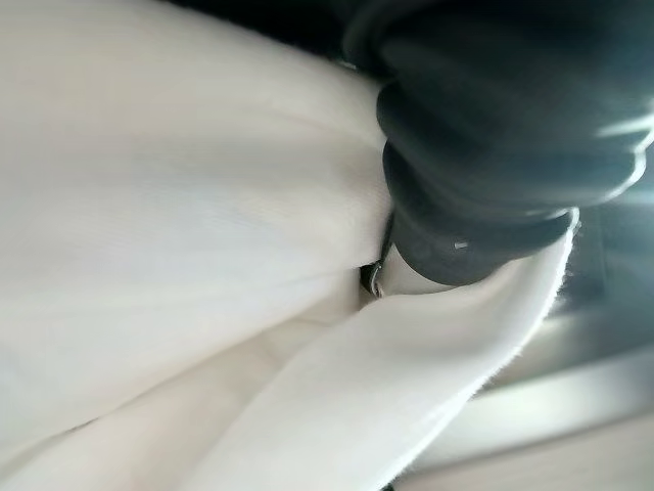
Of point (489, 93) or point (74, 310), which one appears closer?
point (489, 93)

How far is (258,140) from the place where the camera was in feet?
0.224

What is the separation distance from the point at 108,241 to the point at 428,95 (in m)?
0.070

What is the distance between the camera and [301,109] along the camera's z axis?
0.066m

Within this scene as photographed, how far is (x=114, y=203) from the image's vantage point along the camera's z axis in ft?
0.217

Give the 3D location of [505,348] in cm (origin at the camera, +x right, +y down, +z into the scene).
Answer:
(3.7, 1.9, 7.3)

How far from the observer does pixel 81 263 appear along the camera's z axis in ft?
0.223

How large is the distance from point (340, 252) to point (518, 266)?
0.134ft

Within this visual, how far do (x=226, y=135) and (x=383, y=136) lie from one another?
3.4 cm

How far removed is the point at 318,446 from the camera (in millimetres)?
78

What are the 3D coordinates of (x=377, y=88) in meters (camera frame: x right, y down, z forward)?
(0.008, -0.036, 0.065)

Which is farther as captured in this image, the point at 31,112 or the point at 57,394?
the point at 57,394

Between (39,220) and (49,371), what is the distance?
0.129ft

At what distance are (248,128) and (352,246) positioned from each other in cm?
3.4

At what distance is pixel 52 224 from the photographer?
0.064m

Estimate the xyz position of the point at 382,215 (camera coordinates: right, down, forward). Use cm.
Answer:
(1.0, -1.2, 7.6)

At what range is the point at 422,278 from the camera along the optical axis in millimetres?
82

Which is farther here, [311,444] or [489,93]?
[311,444]

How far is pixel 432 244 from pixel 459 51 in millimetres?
36

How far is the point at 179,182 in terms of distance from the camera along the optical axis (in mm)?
68

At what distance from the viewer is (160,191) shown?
0.222 feet
